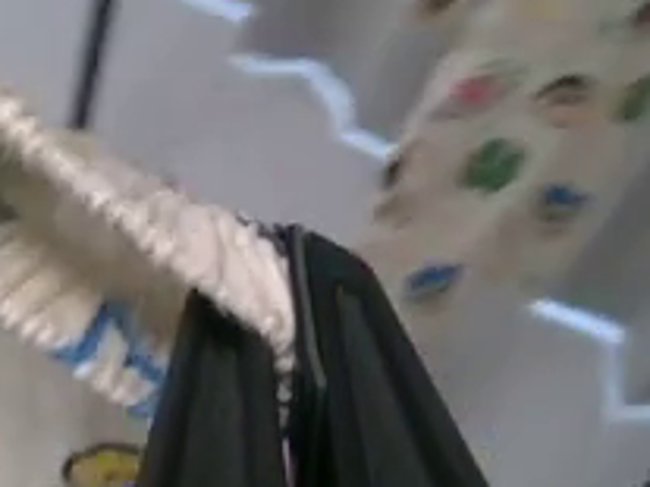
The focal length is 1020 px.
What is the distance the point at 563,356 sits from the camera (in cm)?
156.6

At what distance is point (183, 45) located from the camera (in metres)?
1.730

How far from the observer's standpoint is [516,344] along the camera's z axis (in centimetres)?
155.5

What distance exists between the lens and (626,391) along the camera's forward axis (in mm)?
1549

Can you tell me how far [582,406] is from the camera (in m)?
1.521

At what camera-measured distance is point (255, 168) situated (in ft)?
5.276

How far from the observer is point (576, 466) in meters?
1.448

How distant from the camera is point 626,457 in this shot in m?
1.489
